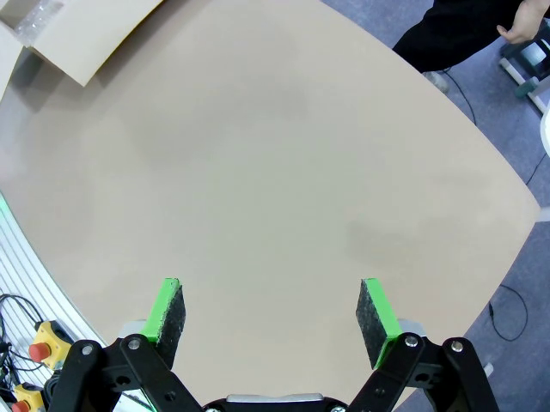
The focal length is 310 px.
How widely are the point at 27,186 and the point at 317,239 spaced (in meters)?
0.478

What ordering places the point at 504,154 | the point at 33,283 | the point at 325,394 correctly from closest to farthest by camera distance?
1. the point at 325,394
2. the point at 33,283
3. the point at 504,154

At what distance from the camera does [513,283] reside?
3.804 feet

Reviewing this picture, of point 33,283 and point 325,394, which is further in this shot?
point 33,283

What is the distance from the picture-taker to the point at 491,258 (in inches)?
14.45

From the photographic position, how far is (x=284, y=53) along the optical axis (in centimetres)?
39.9

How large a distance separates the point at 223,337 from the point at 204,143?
0.255 meters

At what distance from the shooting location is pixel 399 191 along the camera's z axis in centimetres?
37.9

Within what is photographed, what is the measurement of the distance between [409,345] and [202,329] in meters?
0.337

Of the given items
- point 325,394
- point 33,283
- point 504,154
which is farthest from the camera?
point 504,154

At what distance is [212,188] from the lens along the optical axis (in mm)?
390

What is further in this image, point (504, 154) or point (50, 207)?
point (504, 154)

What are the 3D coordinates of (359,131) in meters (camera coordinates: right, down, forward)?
(0.110, -0.104, 0.387)

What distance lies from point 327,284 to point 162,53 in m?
0.404

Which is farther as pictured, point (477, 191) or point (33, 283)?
point (33, 283)

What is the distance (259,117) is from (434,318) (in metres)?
0.360

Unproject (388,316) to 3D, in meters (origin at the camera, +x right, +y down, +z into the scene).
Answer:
(0.043, 0.040, 0.109)

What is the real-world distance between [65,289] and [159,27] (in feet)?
1.428

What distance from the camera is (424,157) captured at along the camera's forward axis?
0.381 m

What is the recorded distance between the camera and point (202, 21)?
407 mm

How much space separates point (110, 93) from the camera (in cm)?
39.9

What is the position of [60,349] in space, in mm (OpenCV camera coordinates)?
(-437, 282, 477)

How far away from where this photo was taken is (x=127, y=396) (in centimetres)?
50.5
